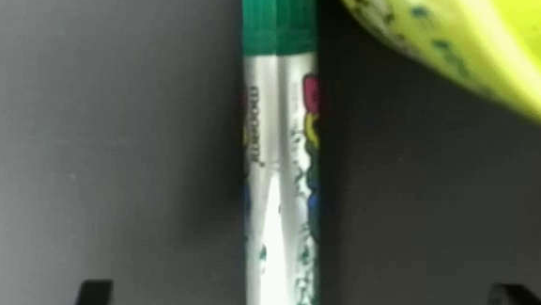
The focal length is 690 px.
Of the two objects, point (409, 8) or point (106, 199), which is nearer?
point (409, 8)

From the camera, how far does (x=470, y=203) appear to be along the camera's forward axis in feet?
0.63

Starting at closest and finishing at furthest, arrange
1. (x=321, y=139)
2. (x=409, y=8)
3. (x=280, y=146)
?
1. (x=409, y=8)
2. (x=280, y=146)
3. (x=321, y=139)

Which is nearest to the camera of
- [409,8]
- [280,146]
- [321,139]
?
[409,8]

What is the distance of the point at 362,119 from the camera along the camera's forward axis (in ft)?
0.60

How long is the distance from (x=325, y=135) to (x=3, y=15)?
87mm

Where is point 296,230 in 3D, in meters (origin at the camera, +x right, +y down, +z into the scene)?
(0.006, 0.019, 0.169)

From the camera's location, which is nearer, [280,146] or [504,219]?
[280,146]

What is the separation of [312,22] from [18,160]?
84 millimetres

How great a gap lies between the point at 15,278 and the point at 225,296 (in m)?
0.06

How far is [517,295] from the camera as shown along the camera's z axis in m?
0.15

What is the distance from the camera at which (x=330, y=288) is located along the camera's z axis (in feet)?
0.64

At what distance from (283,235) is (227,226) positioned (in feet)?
0.08

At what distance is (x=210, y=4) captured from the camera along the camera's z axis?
0.567 feet

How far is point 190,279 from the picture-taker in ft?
0.63

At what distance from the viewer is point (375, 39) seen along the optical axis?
0.586 feet

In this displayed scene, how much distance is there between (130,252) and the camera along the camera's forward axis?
0.19m

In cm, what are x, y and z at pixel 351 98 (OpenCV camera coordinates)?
(2.0, -1.3, 18.2)

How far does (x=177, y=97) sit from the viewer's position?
178 mm

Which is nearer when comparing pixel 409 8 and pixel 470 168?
pixel 409 8

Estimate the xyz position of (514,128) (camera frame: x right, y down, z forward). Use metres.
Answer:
(0.061, -0.005, 0.188)

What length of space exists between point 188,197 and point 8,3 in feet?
0.22
